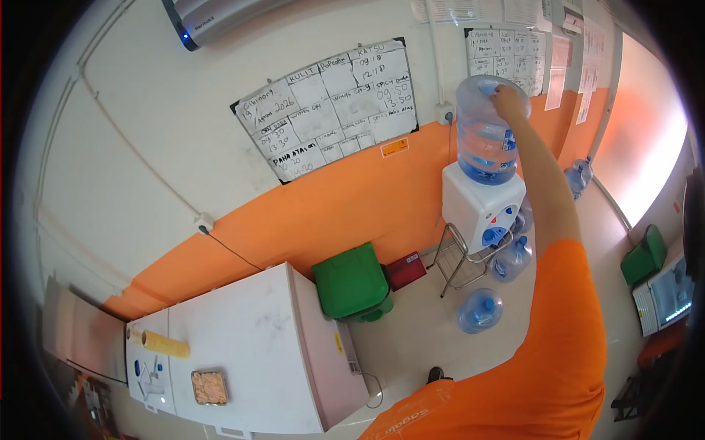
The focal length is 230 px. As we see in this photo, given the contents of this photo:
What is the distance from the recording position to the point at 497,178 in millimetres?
709

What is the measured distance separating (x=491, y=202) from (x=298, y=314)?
0.932m

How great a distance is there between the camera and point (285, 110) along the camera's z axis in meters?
0.633

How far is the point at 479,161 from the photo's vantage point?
28.57 inches

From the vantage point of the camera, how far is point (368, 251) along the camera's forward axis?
133.2 centimetres

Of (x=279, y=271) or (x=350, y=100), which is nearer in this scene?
(x=350, y=100)

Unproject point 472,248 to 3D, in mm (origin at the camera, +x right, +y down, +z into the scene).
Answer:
(584, 128, 1024)

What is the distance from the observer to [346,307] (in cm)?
121.6

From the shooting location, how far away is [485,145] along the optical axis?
2.045 ft

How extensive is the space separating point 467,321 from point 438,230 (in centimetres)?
66.1

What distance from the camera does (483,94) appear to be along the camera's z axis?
0.536 m

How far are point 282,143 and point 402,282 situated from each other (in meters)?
1.311

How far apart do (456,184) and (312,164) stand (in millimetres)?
593

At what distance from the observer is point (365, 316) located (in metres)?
1.498

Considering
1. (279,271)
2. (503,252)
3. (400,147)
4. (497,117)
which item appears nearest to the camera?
(497,117)

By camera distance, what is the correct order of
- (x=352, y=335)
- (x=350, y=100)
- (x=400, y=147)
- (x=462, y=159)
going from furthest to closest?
(x=352, y=335), (x=400, y=147), (x=462, y=159), (x=350, y=100)

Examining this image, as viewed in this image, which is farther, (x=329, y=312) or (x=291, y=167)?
(x=329, y=312)

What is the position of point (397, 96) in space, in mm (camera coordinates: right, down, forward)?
(145, -452, 698)

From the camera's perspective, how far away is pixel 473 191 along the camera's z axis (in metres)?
0.800

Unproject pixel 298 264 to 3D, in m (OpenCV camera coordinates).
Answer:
(-0.333, 0.237, 1.250)

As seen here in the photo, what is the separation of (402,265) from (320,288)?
67.4cm

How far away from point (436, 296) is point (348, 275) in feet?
2.321

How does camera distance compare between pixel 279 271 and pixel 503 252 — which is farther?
pixel 503 252
